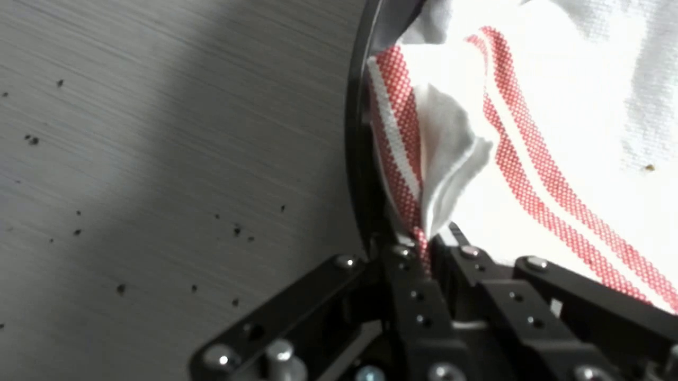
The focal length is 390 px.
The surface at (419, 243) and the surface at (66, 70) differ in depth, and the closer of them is the surface at (419, 243).
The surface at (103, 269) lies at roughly 253 mm from the camera.
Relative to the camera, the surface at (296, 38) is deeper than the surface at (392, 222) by 57 mm.
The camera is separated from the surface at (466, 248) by 132 mm.
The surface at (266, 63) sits 218 mm from the camera.
